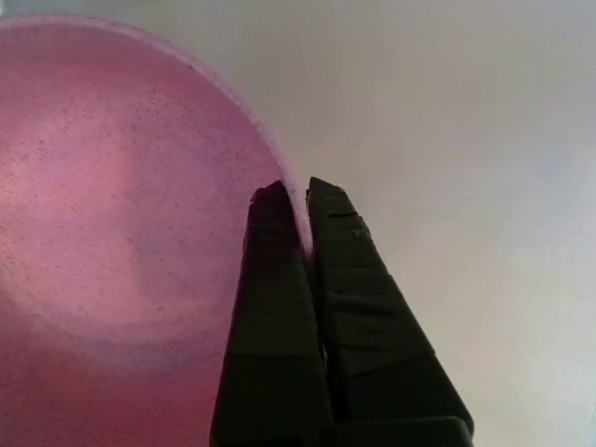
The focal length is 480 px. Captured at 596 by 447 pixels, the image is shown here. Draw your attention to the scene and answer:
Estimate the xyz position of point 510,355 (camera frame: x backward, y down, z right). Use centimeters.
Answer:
(-22.7, 6.1, 9.7)

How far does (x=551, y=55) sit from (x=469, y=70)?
27mm

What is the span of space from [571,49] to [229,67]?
134 mm

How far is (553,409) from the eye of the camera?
0.756 ft

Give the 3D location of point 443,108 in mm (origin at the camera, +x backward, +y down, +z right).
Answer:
(-191, -45, 57)

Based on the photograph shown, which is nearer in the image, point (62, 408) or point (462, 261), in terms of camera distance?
point (62, 408)

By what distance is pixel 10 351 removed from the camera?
6.23 inches

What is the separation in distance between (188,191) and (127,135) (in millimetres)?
28

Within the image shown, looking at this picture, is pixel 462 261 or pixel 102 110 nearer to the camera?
pixel 102 110

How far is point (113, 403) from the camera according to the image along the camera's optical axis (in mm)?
161

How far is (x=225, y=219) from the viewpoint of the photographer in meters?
0.164

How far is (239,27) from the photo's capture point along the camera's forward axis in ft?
0.675

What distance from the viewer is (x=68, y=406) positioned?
0.156 m

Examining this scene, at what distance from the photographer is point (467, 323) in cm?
22.8

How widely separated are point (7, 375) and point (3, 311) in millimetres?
22

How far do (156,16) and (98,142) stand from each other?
0.302 ft

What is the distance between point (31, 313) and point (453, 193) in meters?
0.172

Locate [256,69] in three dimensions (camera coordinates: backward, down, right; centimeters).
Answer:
(-21.1, -6.9, -1.9)

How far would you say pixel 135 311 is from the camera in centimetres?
17.2

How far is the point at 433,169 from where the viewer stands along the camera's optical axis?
203 mm
